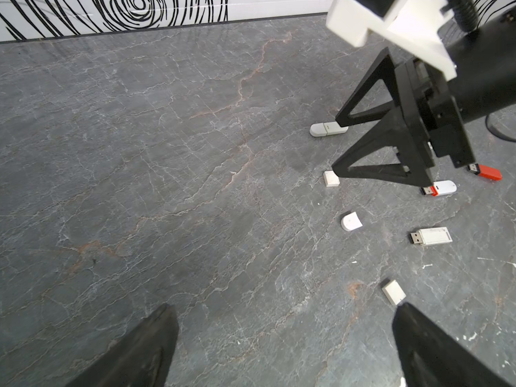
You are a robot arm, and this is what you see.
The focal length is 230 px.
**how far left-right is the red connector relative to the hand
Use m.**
Right: 0.315m.

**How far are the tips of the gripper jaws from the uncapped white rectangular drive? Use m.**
0.259m.

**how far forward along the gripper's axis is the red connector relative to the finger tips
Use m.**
0.259m.

